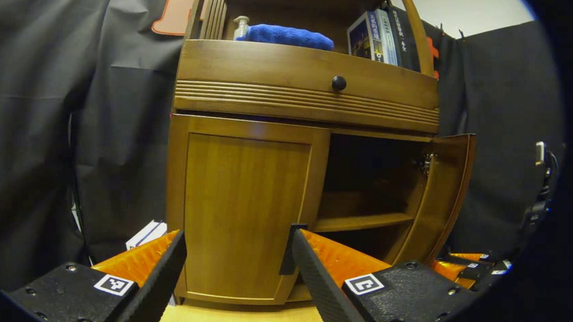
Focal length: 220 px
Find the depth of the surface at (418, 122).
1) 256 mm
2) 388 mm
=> 2) 388 mm
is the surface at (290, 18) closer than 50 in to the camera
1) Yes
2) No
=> 1) Yes
